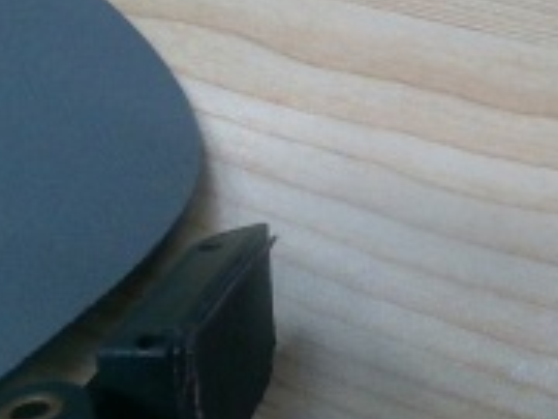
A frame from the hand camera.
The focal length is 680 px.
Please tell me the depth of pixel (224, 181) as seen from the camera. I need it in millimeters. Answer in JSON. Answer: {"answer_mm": 128}
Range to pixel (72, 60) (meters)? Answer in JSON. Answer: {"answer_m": 0.147}
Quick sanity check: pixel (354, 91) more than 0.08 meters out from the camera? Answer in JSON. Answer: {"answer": true}
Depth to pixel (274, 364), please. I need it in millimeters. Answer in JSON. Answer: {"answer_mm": 108}
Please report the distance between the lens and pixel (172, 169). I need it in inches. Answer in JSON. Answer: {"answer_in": 5.0}
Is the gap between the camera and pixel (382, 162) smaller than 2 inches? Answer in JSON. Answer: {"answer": false}
